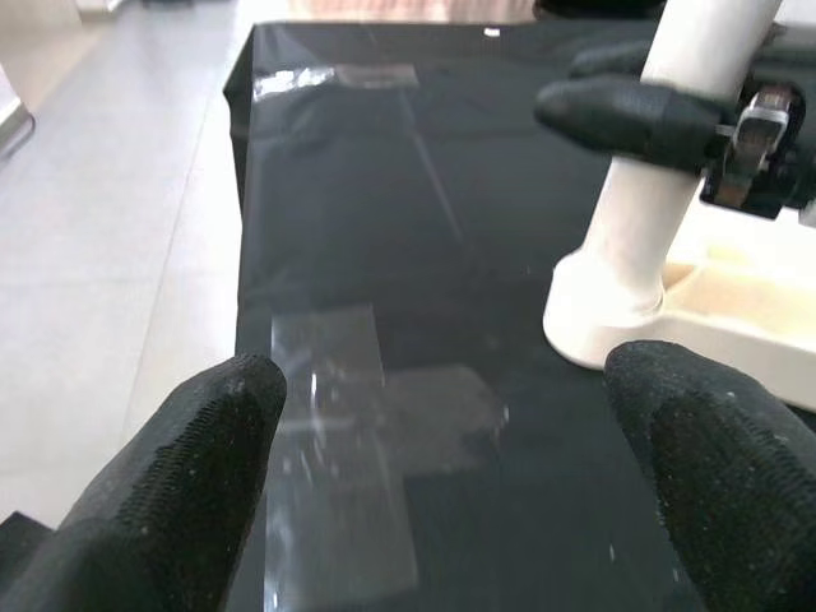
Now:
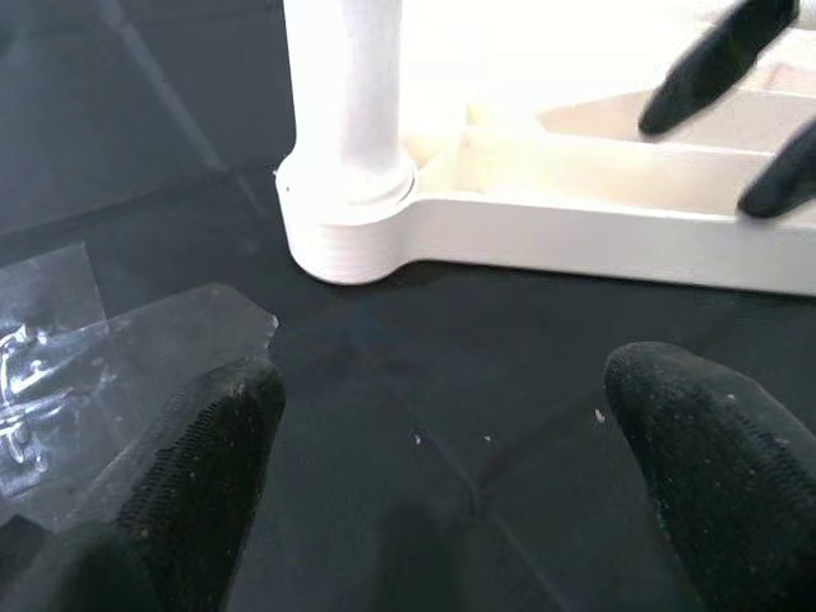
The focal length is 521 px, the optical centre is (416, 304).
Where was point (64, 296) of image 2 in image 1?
[356, 346]
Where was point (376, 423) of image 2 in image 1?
[582, 526]
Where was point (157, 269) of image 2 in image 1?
[423, 343]
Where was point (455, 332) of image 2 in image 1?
hidden
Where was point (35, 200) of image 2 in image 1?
[342, 264]
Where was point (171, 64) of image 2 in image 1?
[447, 171]
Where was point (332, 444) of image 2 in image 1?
[543, 530]
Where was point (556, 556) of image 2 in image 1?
out of view
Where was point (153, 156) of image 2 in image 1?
[427, 247]
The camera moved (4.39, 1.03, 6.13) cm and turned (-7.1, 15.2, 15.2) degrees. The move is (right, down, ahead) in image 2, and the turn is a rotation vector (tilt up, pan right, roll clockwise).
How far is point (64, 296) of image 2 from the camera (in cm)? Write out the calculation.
Match in image 1: (356, 346)
Lens distortion: small
With the camera's turn undone = (356, 346) rotated by (7.1, -15.2, -15.2) degrees = (216, 317)
Disparity in x = 216 − 64 = 152 px
Pixels from centre = 216 − 416 = -200 px
Depth = (focal length × move right − pixels from centre × move ahead) ÷ disparity = (521 × 4.39 − (-200) × 6.13) ÷ 152 = (2287.19 − (-1226)) ÷ 152 = 3513.19 ÷ 152 = 23.1 cm
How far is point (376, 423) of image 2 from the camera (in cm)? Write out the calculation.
Match in image 1: (582, 526)
Lens distortion: small
With the camera's turn undone = (582, 526) rotated by (7.1, -15.2, -15.2) degrees = (475, 415)
Disparity in x = 475 − 376 = 99 px
Pixels from centre = 475 − 416 = 59 px
Depth = (focal length × move right − pixels from centre × move ahead) ÷ disparity = (521 × 4.39 − 59 × 6.13) ÷ 99 = (2287.19 − 361.67) ÷ 99 = 1925.52 ÷ 99 = 19.4 cm
